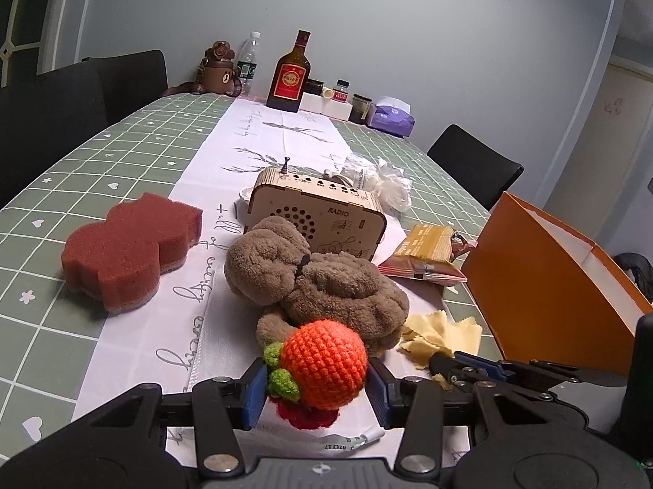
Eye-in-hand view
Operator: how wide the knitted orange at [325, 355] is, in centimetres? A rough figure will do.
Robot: 3 centimetres
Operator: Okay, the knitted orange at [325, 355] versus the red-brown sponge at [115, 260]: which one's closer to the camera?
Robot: The knitted orange
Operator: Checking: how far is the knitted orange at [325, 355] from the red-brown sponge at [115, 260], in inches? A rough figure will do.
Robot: 6 inches
